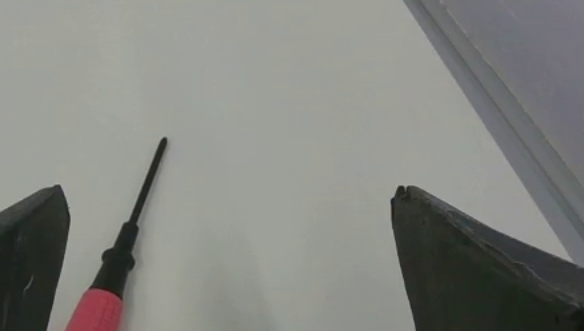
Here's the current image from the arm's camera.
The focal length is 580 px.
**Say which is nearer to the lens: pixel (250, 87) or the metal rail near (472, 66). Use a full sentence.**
Between pixel (250, 87) and the metal rail near (472, 66), the one more in the foreground is pixel (250, 87).

